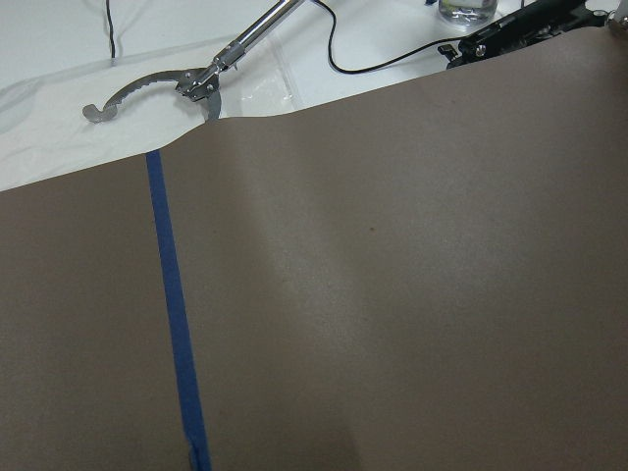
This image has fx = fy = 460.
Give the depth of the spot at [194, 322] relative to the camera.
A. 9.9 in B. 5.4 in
A
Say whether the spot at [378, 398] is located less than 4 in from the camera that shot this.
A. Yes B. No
B
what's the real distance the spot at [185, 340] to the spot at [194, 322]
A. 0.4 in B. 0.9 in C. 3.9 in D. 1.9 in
A
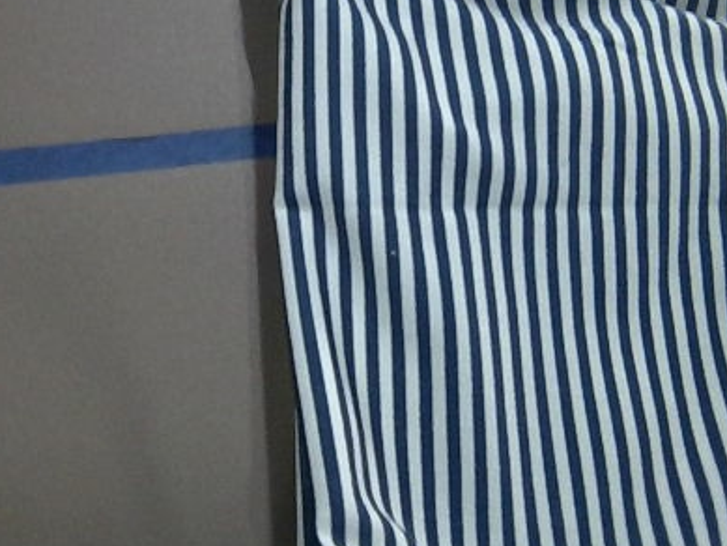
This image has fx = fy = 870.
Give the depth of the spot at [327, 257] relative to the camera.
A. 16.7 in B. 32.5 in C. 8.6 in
C
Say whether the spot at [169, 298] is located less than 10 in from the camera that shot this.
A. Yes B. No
A
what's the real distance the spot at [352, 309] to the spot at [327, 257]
0.6 in.
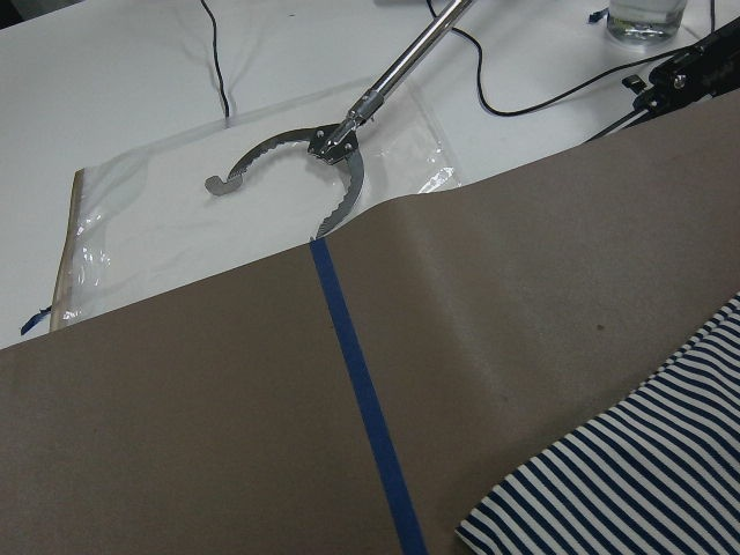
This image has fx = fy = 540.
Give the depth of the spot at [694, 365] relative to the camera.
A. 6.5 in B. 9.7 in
B
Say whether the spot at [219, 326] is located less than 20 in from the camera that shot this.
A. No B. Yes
B
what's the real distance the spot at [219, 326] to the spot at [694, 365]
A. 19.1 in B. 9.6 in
B
